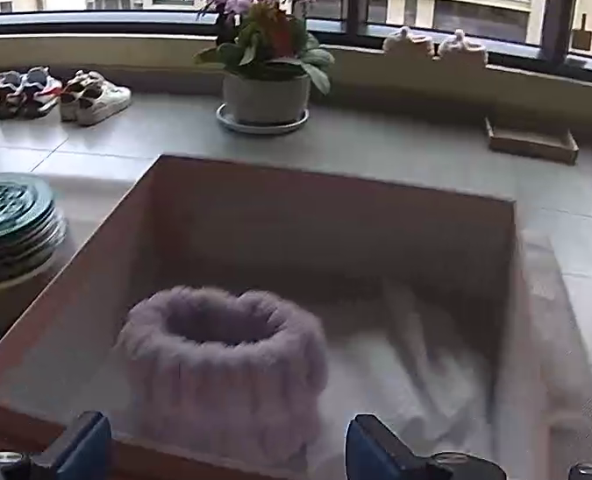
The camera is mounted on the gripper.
[request] What's the difference between how far point 552,194 is and how far point 478,195 is from the camera (feet)?
[reply] 4 ft.
[request] Find the depth of point 274,130. (Unit: feet)
[reply] 6 ft.
[request] Tell me the distance from the viewpoint to point 575,64. (Unit: feet)
[reply] 7 ft.
[request] So how far away from us is point 171,59 in this picture (feet)?
[reply] 7 ft.
[request] Quick one: depth of point 356,92 (feet)?
[reply] 7 ft.
[request] the depth at point 471,49 (feet)?
[reply] 7 ft.
